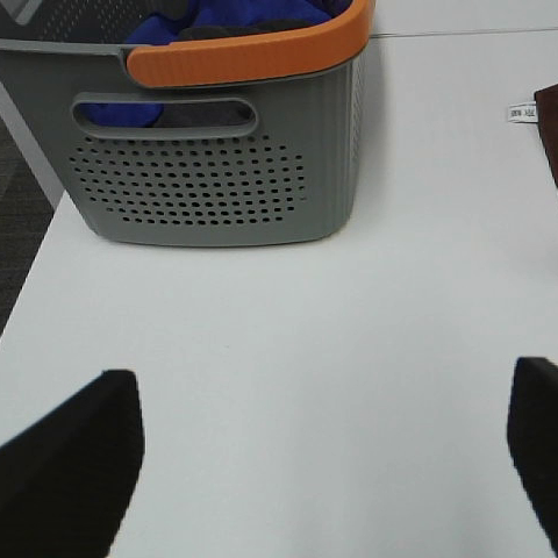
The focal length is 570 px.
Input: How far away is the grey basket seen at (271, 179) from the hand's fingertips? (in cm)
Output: 31.1 cm
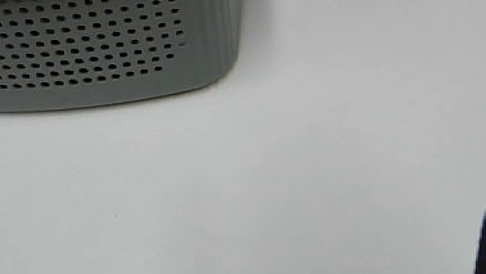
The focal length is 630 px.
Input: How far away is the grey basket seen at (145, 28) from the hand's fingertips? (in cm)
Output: 31.3 cm
